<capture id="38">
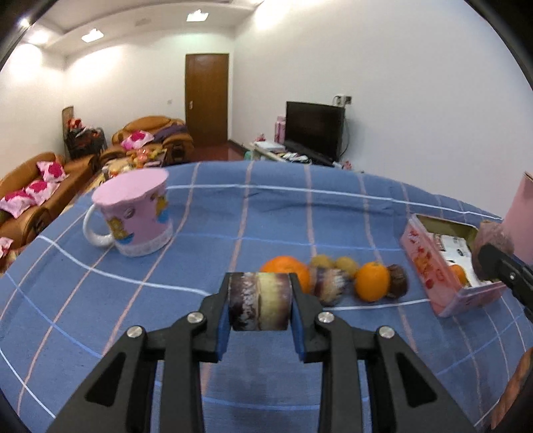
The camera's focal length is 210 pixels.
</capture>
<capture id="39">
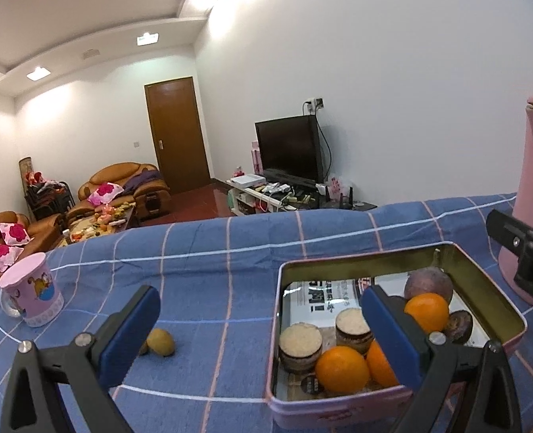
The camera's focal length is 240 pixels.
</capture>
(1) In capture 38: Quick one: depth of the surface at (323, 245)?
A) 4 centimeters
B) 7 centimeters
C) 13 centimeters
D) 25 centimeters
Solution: D
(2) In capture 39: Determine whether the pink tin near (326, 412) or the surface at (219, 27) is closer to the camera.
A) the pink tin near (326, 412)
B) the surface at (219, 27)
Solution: A
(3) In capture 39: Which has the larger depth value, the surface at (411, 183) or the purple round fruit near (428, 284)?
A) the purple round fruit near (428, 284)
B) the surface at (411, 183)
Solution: B
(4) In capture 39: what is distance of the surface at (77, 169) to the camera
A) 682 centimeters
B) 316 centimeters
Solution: B
